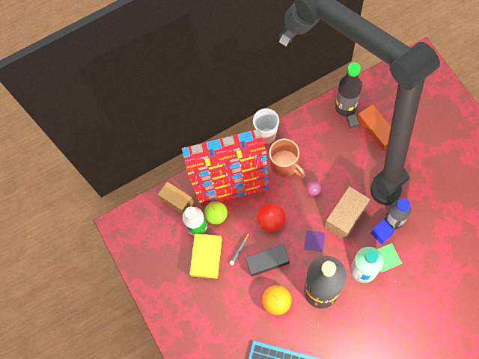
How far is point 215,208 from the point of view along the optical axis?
1.76 metres

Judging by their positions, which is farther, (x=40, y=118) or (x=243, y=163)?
(x=40, y=118)

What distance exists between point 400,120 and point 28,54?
871mm

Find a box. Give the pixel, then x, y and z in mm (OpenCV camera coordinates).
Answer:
[227,167], at (-27, -29, 1594)

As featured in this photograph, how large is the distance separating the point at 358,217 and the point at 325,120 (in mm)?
310

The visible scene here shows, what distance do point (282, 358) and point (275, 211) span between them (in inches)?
14.51

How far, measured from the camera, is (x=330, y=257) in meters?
1.51

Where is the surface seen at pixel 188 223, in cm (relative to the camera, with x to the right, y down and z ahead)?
(-13.0, 11.1, 170.8)

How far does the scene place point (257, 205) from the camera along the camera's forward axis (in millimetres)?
1819

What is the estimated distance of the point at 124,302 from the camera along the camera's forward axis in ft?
7.87

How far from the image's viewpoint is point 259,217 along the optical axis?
175.1 cm

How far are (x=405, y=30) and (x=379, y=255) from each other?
1.34 meters

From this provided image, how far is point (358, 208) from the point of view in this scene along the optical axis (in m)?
1.72

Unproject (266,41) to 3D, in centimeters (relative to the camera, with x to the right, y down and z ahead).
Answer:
(8.4, -43.8, 214.3)

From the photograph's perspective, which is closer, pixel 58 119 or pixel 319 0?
pixel 319 0

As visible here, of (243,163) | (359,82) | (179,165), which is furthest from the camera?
(179,165)

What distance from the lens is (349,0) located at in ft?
7.20

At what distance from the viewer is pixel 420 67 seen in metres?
1.20
